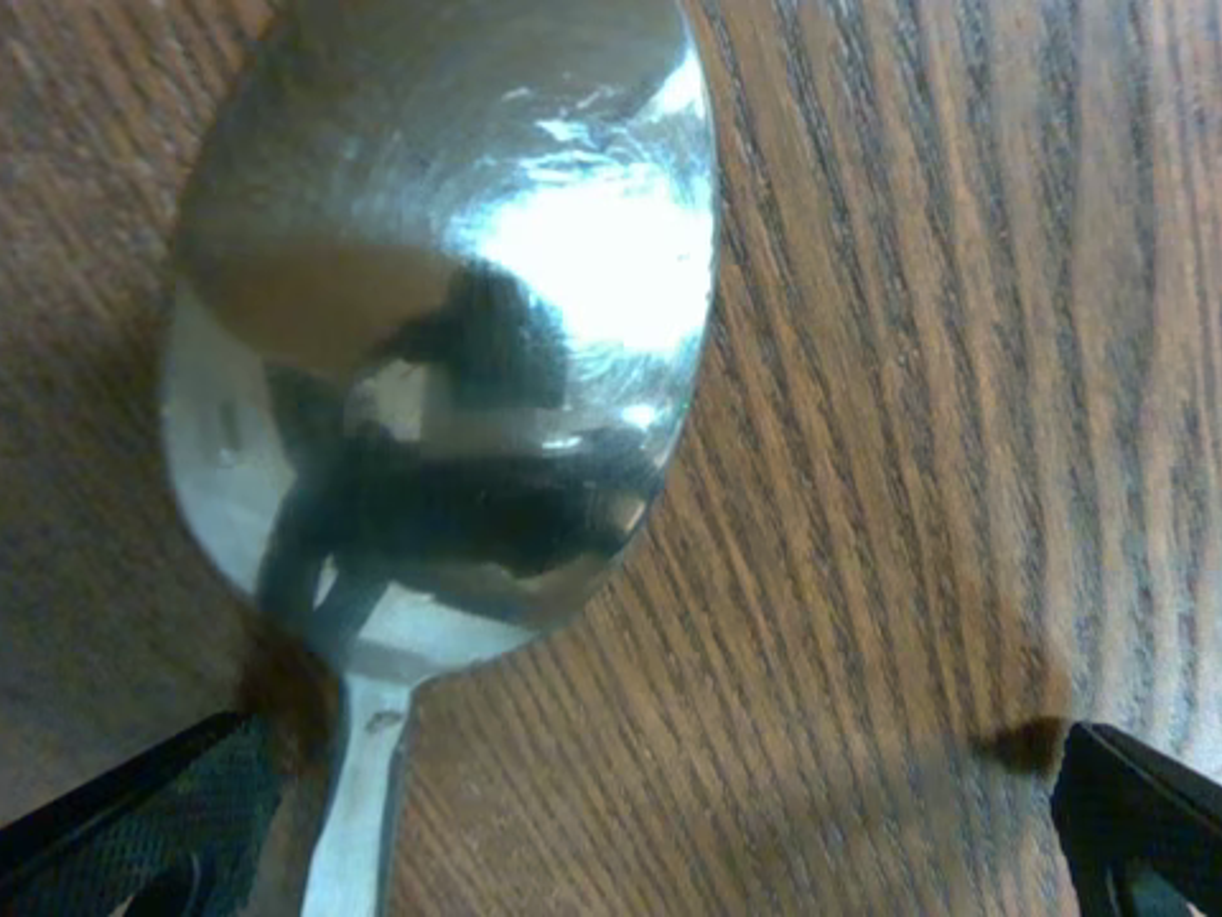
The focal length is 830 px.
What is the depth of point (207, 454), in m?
0.074
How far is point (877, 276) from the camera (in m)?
0.076
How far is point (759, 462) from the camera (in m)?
0.083
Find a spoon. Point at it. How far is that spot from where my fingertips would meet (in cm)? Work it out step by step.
Where the fingertips would meet: at (655, 759), depth ≈ 9.5 cm
Spoon: at (446, 238), depth ≈ 6.9 cm
Forward = object depth − fingertip depth = 6.9 − 9.5 = -2.6 cm
Right of the fingertips ≈ -1.7 cm
Down from the fingertips ≈ -5.3 cm
Distance = √(forward² + right² + down²) = √((-2.6)² + (-1.7)² + (-5.3)²) = 6.1 cm
